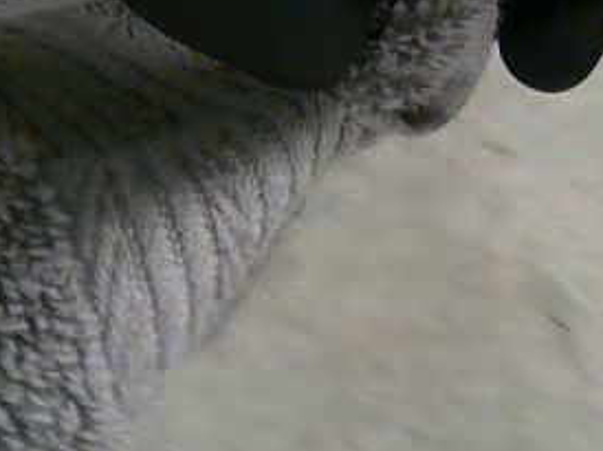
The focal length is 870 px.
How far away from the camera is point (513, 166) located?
602 mm

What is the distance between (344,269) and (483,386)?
120 mm

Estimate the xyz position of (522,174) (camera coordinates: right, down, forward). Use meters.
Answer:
(0.156, -0.035, 0.601)

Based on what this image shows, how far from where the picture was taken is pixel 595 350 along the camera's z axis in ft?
1.900

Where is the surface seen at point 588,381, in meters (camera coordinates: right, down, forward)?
(0.192, 0.105, 0.576)

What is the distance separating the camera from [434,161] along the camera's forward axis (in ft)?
1.989

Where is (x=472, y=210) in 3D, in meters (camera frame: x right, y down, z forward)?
(0.119, -0.010, 0.599)

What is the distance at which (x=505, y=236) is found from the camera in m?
0.595

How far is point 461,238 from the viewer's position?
0.597m

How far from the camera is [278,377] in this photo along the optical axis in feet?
1.936

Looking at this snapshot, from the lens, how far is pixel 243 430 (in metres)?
0.586

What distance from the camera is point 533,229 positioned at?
0.594m

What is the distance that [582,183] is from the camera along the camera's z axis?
597mm
